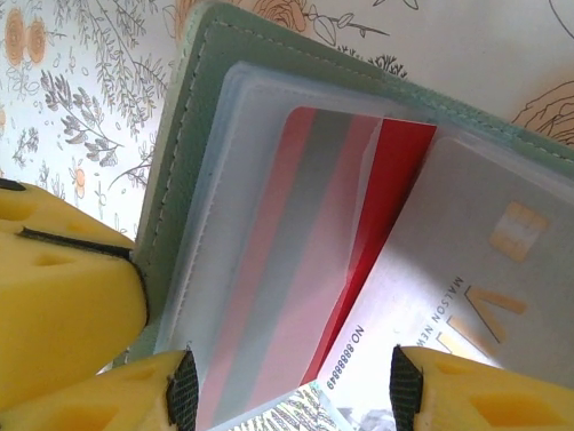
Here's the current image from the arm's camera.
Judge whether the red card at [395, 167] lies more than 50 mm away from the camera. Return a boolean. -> True
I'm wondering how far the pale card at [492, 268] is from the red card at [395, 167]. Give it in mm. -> 32 mm
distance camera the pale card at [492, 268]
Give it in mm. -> 101 mm
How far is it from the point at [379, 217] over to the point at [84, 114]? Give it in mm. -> 204 mm
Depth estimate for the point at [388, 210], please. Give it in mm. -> 118 mm
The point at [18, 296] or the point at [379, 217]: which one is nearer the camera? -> The point at [18, 296]
